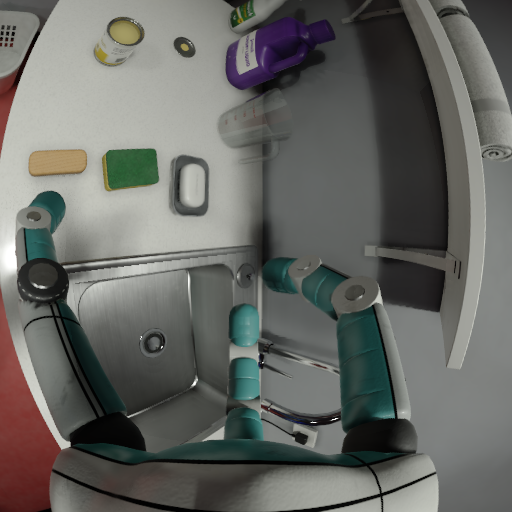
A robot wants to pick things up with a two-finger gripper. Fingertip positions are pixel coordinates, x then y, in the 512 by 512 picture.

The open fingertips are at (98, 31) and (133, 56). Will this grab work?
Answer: Yes

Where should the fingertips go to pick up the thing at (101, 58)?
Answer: [[97, 33], [136, 52]]

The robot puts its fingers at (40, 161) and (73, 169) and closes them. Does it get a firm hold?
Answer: No

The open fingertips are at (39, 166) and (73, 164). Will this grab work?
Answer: No

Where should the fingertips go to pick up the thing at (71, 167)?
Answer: [[56, 184], [57, 147]]

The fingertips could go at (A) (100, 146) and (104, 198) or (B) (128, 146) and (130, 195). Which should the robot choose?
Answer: B

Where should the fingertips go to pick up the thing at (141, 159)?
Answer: [[126, 146], [131, 194]]

